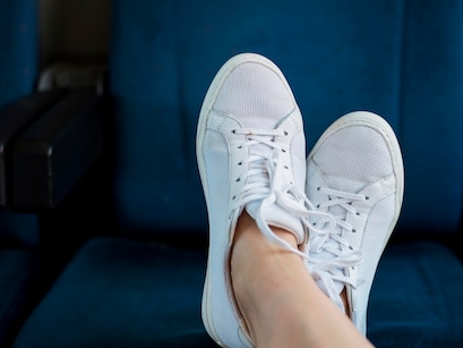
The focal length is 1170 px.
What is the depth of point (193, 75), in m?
1.233
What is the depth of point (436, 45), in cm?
123.0
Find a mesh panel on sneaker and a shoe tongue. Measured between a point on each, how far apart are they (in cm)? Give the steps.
Mesh panel on sneaker: pixel (354, 159), depth ≈ 113.9 cm
Shoe tongue: pixel (276, 218), depth ≈ 100.2 cm
Offset in the image plane ≈ 9.3 cm
Depth offset = 113.9 - 100.2 = 13.7 cm
Distance = √(offset in the image plane² + depth offset²) = √(9.3² + 13.7²) = 16.6 cm
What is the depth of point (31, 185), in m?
1.060
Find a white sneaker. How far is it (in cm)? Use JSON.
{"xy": [248, 176], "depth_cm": 107.6}
